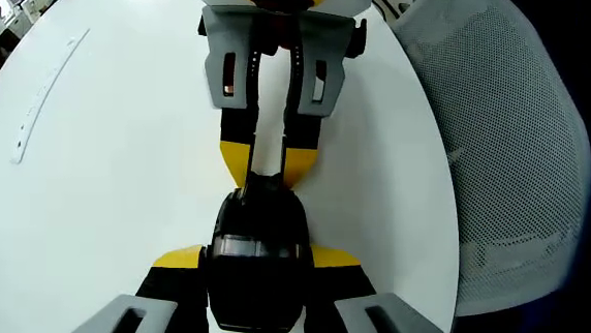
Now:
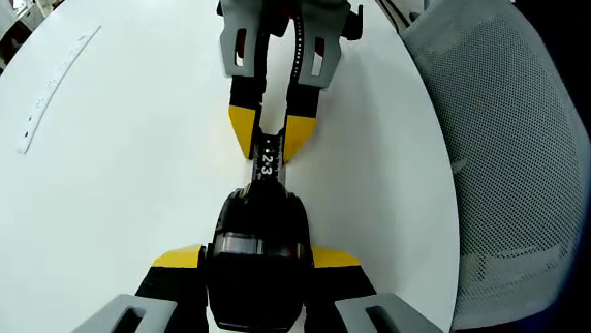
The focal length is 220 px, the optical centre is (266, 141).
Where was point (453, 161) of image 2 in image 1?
[448, 152]
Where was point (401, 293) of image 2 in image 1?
[401, 290]
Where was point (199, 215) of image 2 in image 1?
[197, 222]
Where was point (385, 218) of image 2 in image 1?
[384, 215]
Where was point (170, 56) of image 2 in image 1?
[159, 60]
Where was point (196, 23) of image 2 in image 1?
[183, 26]
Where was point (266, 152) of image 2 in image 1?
moved
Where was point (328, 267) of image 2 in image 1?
on the gripper
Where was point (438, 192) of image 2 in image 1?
[435, 186]
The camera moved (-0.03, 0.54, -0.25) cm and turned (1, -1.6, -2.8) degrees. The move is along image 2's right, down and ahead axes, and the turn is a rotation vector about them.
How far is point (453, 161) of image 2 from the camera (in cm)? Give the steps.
In image 1: (448, 152)
Lens distortion: too large to triangulate
Estimated depth ≈ 19.5 cm
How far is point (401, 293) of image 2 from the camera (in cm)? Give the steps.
In image 1: (401, 290)
Lens distortion: too large to triangulate
Estimated depth ≈ 13.0 cm
